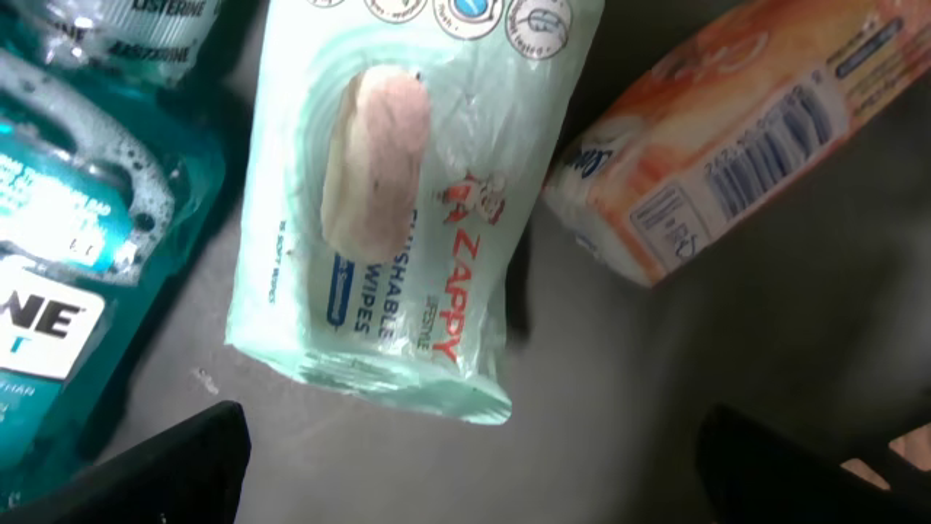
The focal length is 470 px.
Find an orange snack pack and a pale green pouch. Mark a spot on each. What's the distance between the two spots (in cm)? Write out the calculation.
Orange snack pack: at (761, 95), depth ~ 8.9 cm
Pale green pouch: at (383, 332), depth ~ 11.1 cm
Offset in the image plane ~ 9.0 cm
Depth offset = 11.1 - 8.9 = 2.2 cm
Straight-line distance = sqrt(offset in the image plane**2 + depth offset**2) = sqrt(9.0**2 + 2.2**2) = 9.3 cm
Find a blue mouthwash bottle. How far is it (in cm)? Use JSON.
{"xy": [111, 157], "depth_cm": 9.6}
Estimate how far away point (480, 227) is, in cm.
10.6
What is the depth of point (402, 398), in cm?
12.3
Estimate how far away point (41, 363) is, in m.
0.11
